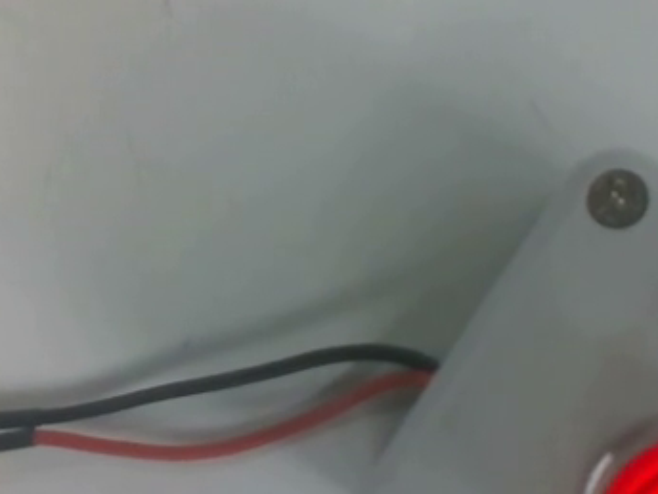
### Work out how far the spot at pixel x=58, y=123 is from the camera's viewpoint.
Somewhere near 23.4 centimeters.

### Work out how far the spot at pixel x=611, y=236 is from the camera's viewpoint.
Somewhere near 14.8 centimeters.

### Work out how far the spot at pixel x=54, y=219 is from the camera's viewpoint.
Somewhere near 23.3 centimeters.

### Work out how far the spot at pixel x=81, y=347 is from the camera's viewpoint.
Somewhere near 23.1 centimeters.

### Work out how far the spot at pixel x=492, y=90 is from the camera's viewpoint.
Somewhere near 22.0 centimeters.

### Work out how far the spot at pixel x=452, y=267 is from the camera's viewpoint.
Somewhere near 21.9 centimeters.

